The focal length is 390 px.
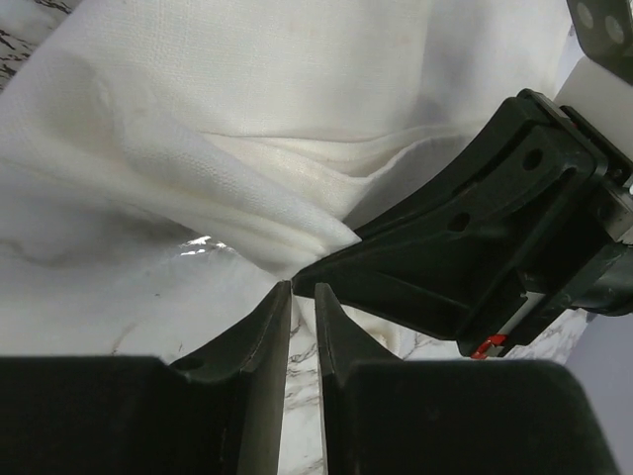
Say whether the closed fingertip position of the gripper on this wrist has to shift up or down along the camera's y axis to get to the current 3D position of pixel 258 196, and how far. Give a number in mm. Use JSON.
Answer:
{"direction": "up", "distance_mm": 36}

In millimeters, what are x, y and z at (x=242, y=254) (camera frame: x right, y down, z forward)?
(-34, 6, 172)

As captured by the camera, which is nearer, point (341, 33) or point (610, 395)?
point (341, 33)

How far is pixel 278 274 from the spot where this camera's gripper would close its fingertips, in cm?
4.0

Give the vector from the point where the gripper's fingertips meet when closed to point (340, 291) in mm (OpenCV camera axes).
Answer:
(16, 4, 32)

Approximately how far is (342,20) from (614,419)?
832 mm

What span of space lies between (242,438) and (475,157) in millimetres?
135

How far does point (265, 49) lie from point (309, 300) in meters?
0.126

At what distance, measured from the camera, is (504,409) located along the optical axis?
31 mm

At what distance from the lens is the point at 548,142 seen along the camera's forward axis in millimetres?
124

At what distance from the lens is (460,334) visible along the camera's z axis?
0.180m

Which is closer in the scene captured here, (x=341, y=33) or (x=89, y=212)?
(x=89, y=212)

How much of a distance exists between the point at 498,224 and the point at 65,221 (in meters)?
0.152

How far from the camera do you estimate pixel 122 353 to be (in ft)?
0.520

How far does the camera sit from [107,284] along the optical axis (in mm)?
143

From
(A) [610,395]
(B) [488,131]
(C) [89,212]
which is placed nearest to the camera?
(C) [89,212]

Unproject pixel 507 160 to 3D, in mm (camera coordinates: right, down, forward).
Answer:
(67, -29, 137)

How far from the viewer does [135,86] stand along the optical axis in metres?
0.120

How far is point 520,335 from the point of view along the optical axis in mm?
164

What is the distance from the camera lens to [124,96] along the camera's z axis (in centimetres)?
11.9

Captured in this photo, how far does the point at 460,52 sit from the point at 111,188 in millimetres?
183

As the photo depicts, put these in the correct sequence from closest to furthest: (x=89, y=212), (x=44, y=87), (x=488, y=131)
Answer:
1. (x=44, y=87)
2. (x=89, y=212)
3. (x=488, y=131)

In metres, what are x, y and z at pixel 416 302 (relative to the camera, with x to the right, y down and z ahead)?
(0.046, 0.028, 0.180)

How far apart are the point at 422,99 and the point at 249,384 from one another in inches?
7.10

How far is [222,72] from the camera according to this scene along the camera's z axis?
13.5 centimetres

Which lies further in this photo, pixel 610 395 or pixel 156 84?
pixel 610 395

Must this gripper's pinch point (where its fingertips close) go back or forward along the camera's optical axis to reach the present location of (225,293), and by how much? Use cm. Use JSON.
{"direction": "forward", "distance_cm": 2.9}
